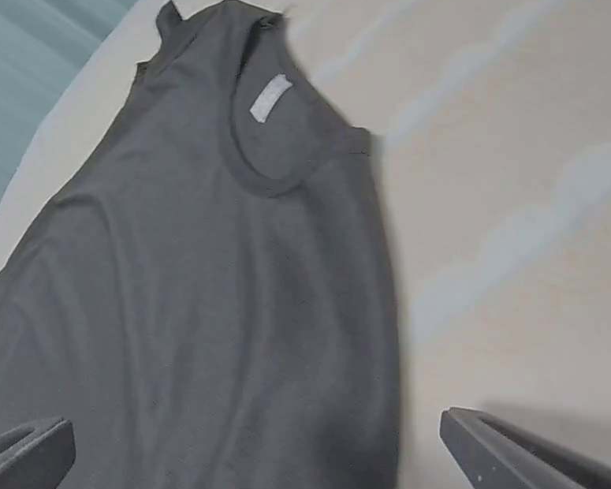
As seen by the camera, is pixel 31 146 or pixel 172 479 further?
pixel 31 146

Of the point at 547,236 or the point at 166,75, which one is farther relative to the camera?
the point at 166,75

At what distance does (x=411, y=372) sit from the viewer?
0.121 meters

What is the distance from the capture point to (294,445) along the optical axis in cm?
13.1

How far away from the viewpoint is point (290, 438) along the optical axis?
0.438 feet

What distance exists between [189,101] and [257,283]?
21.5cm

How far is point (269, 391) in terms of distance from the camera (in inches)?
5.80

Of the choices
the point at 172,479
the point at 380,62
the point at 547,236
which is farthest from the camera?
the point at 380,62

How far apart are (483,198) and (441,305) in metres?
0.038

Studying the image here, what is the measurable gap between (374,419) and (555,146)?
0.101 metres

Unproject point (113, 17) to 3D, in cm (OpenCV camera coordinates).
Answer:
(-78.9, -95.2, 143.6)

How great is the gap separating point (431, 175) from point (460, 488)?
0.334ft

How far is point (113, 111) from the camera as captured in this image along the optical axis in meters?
0.521

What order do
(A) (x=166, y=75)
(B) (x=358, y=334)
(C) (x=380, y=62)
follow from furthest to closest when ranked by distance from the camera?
(A) (x=166, y=75), (C) (x=380, y=62), (B) (x=358, y=334)

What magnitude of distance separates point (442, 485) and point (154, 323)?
0.554ft

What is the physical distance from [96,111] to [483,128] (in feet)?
2.189

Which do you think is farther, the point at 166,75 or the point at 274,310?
the point at 166,75

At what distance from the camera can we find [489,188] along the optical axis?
0.425 ft

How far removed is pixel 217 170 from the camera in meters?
0.245

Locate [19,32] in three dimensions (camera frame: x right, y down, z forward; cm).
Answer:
(-122.7, -92.1, 136.5)

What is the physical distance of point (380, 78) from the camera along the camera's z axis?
0.188 meters

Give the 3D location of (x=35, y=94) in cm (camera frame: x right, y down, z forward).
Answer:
(-128.6, -71.9, 161.8)

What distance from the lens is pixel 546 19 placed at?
0.138 metres
